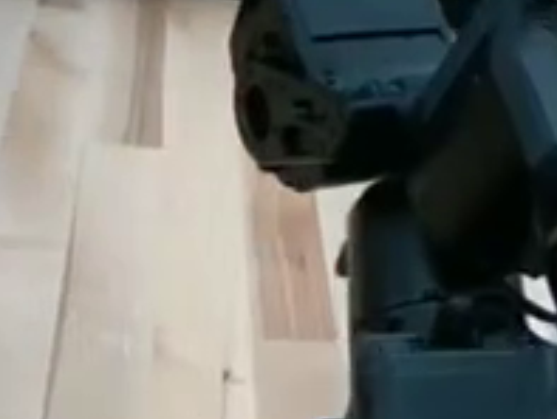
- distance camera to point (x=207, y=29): 0.695 metres
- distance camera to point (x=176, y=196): 0.533 metres
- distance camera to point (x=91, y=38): 0.654 metres
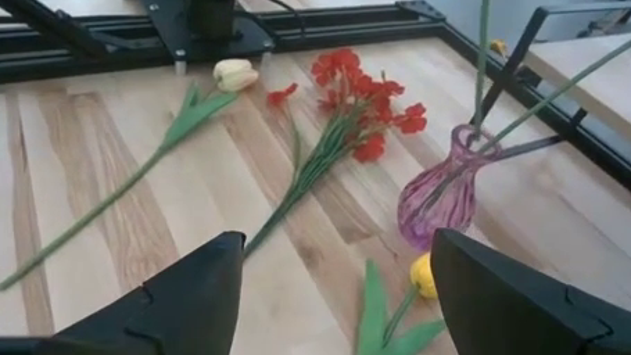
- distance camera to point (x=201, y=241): 0.351 metres
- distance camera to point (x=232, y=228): 0.366 metres
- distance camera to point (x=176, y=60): 0.483 metres
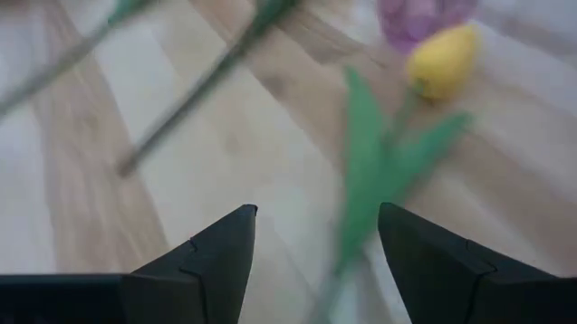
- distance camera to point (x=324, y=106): 0.177 metres
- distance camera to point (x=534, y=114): 0.167 metres
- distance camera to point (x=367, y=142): 0.154 metres
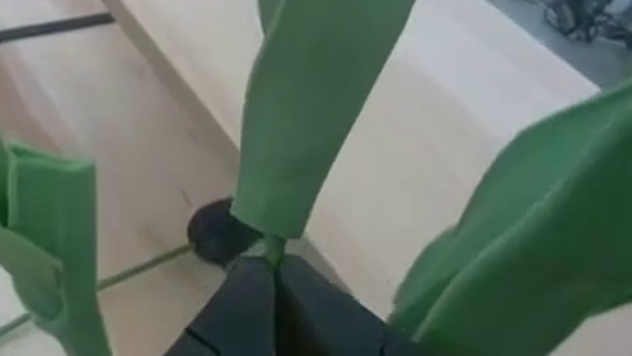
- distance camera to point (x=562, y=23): 2.820 metres
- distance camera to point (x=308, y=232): 0.195 metres
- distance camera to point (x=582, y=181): 0.086 metres
